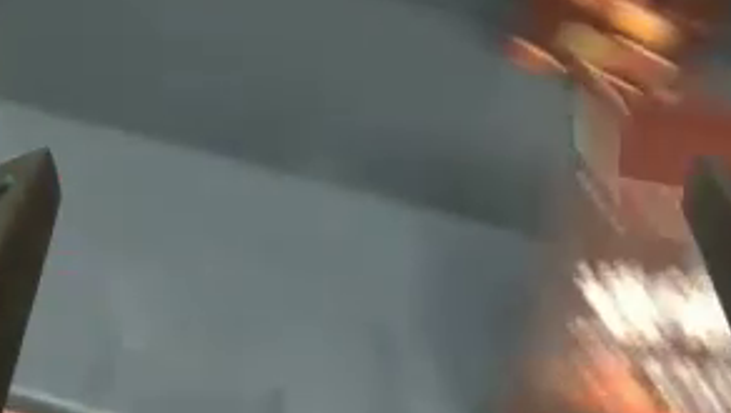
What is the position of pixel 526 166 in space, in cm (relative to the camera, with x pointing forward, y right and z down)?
(39.1, 7.5, -1.9)

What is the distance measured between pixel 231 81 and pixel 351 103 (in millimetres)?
62

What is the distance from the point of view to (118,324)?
32.1 centimetres

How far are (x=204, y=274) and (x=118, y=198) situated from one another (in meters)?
0.06

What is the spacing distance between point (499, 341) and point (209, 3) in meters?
0.24

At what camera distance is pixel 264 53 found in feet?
1.38

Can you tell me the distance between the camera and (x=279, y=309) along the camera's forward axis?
0.33m

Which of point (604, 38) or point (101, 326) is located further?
point (604, 38)

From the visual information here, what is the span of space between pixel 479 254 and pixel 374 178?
0.196ft

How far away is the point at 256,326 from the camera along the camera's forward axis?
1.068 ft

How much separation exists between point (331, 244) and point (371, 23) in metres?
0.15

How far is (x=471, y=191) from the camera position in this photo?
37.9 centimetres

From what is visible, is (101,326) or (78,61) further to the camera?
(78,61)

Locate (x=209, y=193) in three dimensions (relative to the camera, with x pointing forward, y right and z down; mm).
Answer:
(364, -71, -6)

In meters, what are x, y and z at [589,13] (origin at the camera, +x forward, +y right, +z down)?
(0.414, 0.111, -0.096)

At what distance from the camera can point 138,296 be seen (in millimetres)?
329

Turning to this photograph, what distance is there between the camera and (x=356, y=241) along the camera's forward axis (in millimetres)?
354

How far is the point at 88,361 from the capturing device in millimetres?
310

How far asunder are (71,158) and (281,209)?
0.10 m

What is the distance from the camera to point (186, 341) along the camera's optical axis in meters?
0.32
